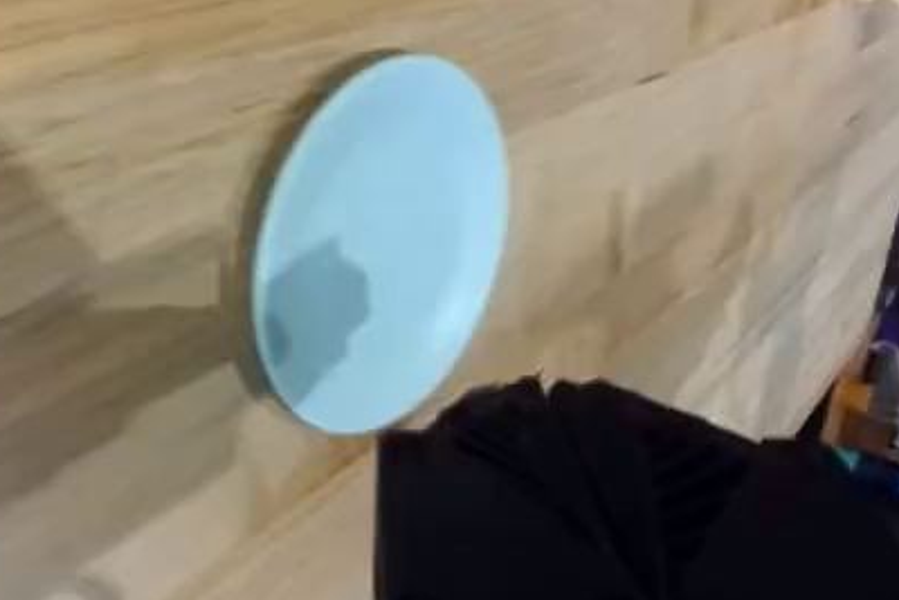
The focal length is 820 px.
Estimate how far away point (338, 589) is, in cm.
29.2
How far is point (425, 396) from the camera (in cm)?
29.8
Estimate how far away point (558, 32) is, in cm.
29.3
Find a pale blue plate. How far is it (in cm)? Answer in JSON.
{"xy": [387, 210], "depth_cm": 24.4}
